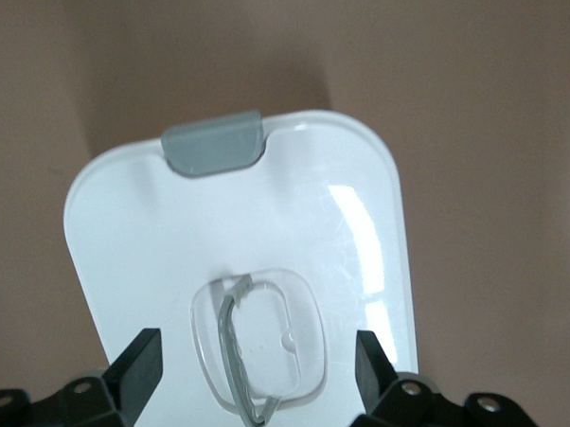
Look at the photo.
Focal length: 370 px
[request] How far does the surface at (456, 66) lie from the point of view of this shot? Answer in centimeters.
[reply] Roughly 38 centimeters from the viewpoint.
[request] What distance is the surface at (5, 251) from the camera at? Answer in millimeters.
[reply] Roughly 402 millimeters from the viewpoint.
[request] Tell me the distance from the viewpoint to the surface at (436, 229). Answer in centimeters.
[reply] Somewhere near 42 centimeters.
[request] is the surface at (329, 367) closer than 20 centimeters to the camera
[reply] no
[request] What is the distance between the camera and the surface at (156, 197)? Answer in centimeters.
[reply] It's roughly 25 centimeters from the lens.
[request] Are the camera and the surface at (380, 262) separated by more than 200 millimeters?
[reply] yes
